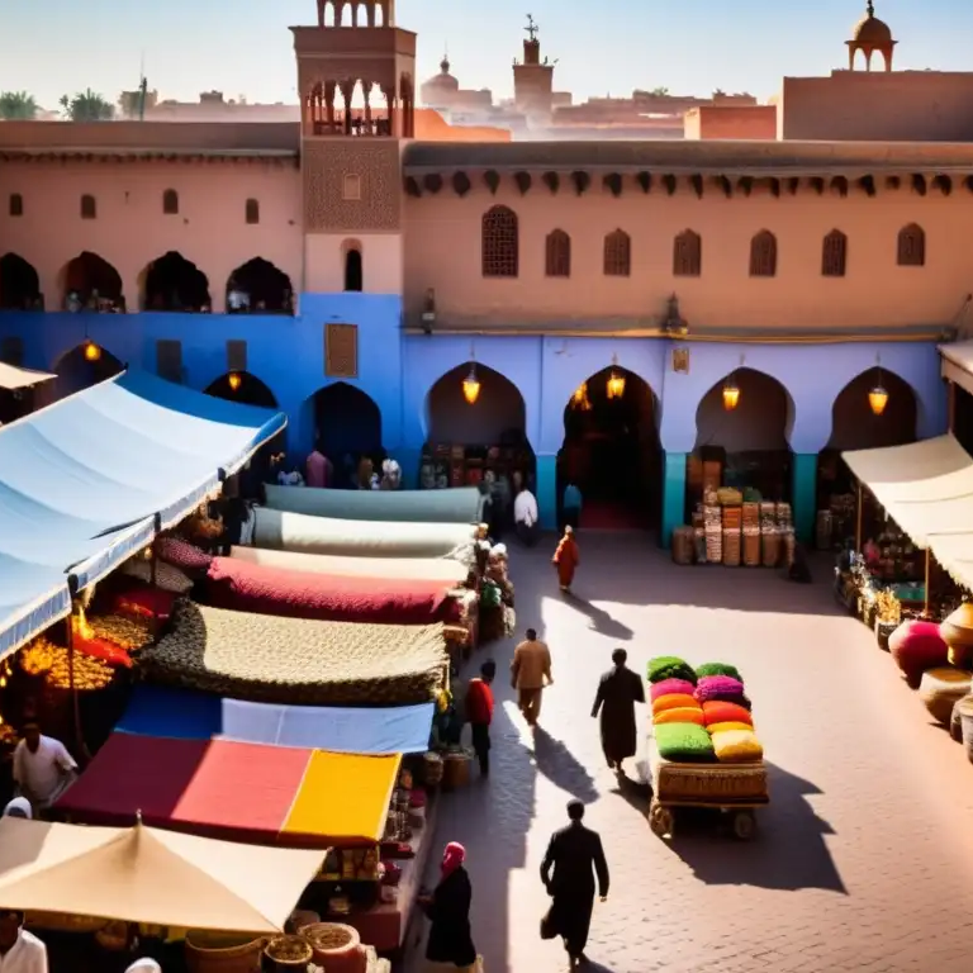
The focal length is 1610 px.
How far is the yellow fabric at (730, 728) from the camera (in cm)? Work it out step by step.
Edges: (707, 730), (752, 725)
Physical span ≈ 38.7 cm
Span in the image = √((752 − 707)² + (730 − 725)²) = 45 px
Distance = focal length × physical span ÷ span in the image = 1610 × 38.7 ÷ 45 = 1384.6 cm
